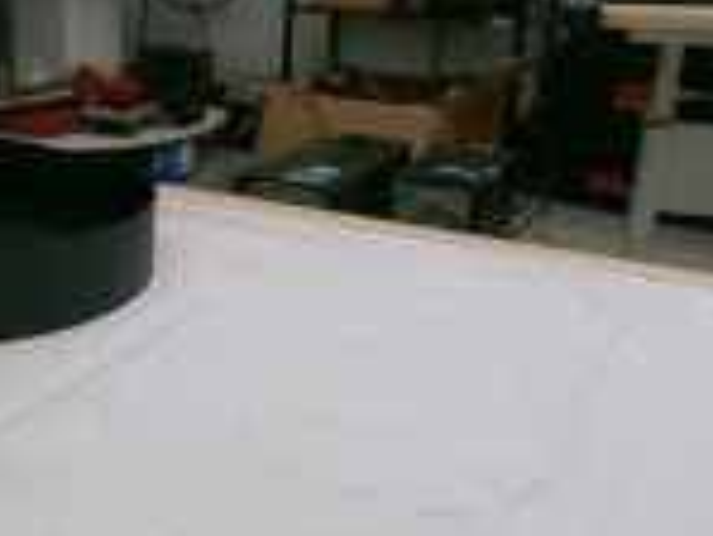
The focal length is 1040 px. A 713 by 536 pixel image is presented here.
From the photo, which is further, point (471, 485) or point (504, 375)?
point (504, 375)

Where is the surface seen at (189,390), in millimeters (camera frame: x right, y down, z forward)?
(-49, 35, 299)

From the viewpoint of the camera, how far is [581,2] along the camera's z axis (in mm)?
3048

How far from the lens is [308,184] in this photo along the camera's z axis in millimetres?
1661

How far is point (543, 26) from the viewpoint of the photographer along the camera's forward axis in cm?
304.2

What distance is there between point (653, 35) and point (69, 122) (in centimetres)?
194.7

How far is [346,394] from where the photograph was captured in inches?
12.02

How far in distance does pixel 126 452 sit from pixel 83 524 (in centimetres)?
3.5

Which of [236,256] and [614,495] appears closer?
[614,495]

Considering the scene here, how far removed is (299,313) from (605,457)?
4.65 inches

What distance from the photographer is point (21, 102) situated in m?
2.901

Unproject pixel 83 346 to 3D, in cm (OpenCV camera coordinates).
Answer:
(-8.6, 2.5, 32.2)

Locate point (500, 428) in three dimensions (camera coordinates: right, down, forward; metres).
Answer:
(0.037, 0.043, 0.292)

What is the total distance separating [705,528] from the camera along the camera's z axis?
256 millimetres

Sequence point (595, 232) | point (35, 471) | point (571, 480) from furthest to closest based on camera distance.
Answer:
point (595, 232), point (571, 480), point (35, 471)

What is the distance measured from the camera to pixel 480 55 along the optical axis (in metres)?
3.164

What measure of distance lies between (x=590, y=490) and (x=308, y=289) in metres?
0.148

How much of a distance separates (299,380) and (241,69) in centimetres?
329.4

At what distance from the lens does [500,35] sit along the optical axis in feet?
10.227

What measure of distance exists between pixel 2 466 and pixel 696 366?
21.3 cm

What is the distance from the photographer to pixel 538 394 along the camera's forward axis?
1.036ft

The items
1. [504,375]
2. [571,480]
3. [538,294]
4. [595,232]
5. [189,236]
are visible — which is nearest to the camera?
[571,480]

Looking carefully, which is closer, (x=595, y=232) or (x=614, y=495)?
(x=614, y=495)
